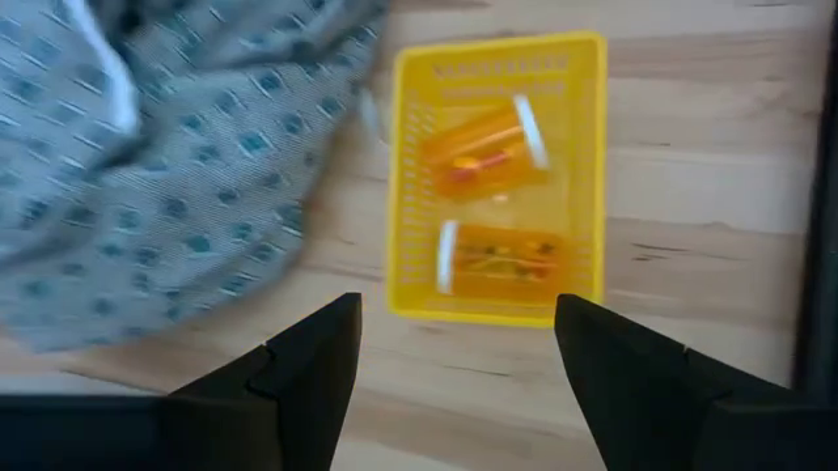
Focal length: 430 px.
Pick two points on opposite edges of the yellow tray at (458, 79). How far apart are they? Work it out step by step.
Real size ≈ 11.2 cm
Opposite edges: (390, 175), (604, 180)
Apparent size = √((604 − 390)² + (180 − 175)²) = 214 px
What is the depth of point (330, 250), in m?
0.315
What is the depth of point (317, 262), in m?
0.317
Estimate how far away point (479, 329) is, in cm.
28.2
